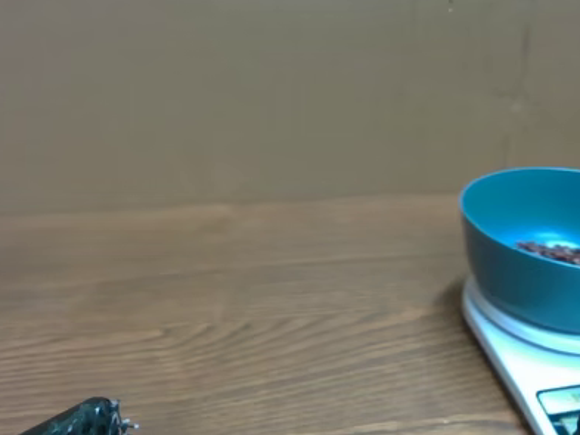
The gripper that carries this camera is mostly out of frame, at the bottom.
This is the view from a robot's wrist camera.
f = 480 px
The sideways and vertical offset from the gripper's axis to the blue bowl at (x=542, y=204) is 162 millimeters to the right and 70 millimeters down.
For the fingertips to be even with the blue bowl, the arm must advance 324 millimeters.
